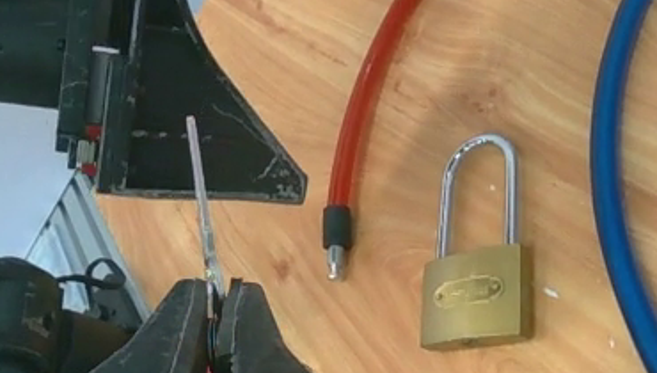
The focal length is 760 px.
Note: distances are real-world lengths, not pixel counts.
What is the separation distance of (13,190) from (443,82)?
0.55 m

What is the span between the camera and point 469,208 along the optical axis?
41.8 centimetres

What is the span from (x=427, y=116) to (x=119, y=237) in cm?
36.1

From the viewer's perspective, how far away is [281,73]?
60.5 cm

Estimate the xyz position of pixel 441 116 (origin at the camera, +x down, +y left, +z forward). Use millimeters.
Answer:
(-41, -64, 460)

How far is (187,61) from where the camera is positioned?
27.9cm

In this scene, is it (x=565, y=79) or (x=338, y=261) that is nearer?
(x=565, y=79)

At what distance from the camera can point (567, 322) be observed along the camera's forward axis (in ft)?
1.16

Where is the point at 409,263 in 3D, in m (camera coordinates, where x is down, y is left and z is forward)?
(0.043, -0.044, 0.434)

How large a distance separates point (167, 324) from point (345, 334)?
34.2cm

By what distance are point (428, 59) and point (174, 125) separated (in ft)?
0.79

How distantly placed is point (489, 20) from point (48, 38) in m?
0.27

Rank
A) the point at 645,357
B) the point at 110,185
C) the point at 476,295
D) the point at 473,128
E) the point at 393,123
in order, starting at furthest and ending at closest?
the point at 393,123
the point at 473,128
the point at 476,295
the point at 645,357
the point at 110,185

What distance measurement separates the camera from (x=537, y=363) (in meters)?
0.35

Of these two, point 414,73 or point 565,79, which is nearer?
point 565,79

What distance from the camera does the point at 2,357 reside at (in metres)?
0.50

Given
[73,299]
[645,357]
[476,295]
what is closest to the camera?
[645,357]

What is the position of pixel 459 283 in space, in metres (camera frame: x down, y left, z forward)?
(0.048, -0.063, 0.388)

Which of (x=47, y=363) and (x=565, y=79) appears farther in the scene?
(x=47, y=363)

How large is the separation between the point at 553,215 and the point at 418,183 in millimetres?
93

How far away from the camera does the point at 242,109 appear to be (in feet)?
0.96

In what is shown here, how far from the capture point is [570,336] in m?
0.35

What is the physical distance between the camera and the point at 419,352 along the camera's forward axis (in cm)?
40.4
